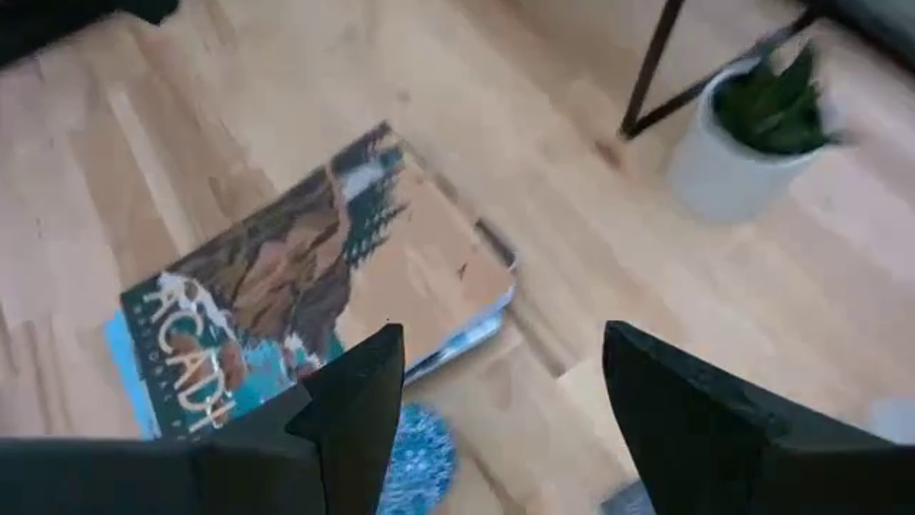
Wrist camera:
Operator: After turning this image 90 degrees to the right, is the small potted plant at pixel (758, 133) in the bottom or top half?
Robot: bottom
Operator: If this photo were flipped top-to-bottom, on which side of centre would the small potted plant at pixel (758, 133) be: right or left?
Robot: right
